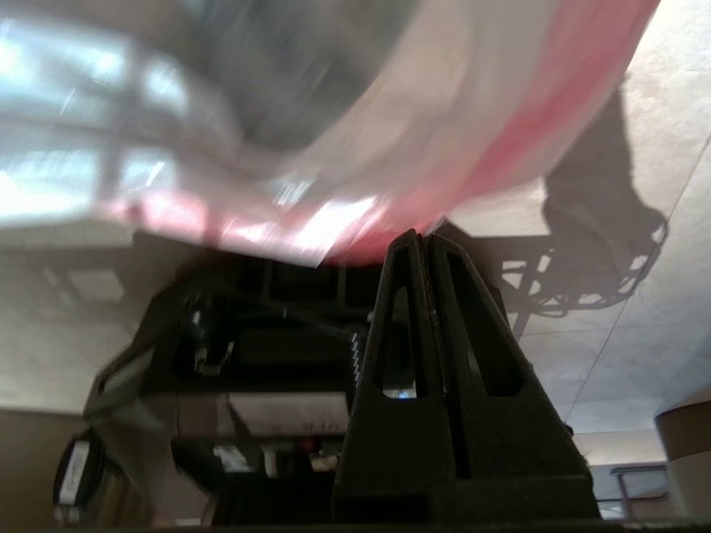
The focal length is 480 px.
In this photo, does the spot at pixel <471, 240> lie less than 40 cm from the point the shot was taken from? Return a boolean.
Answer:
False
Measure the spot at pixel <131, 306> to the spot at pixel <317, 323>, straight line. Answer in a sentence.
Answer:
That's roughly 45.0 cm.
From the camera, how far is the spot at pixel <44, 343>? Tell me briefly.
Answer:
83.5 cm or so.
